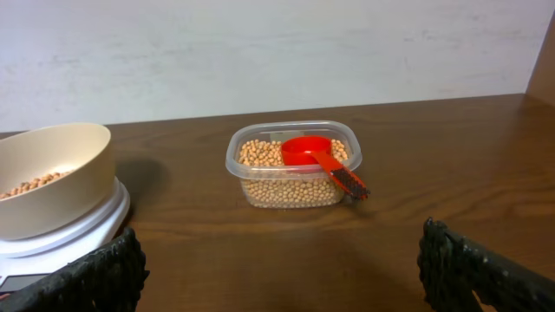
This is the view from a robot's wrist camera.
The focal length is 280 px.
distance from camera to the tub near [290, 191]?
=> 328 millimetres.
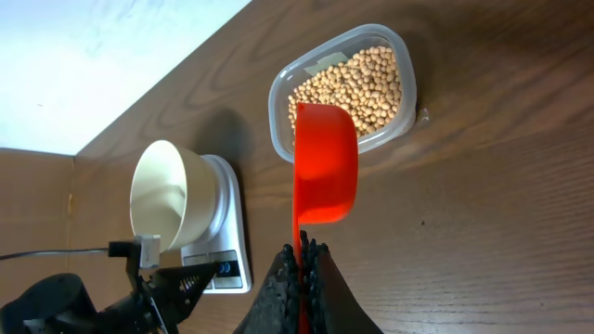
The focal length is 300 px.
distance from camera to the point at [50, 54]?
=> 568 millimetres.
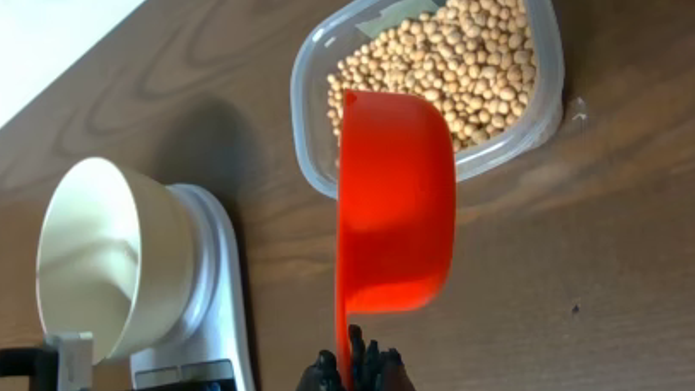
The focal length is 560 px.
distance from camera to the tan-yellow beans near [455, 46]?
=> 304 millimetres.
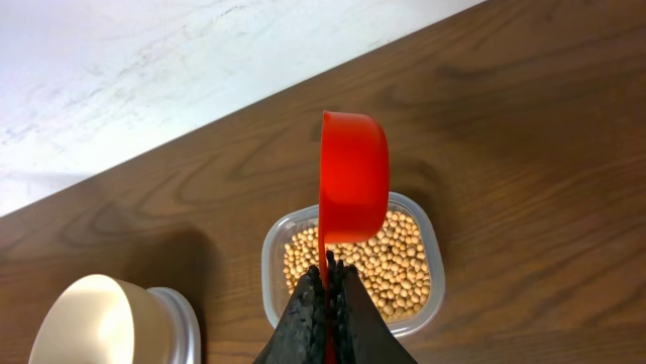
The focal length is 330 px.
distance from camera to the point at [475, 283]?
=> 297 millimetres.
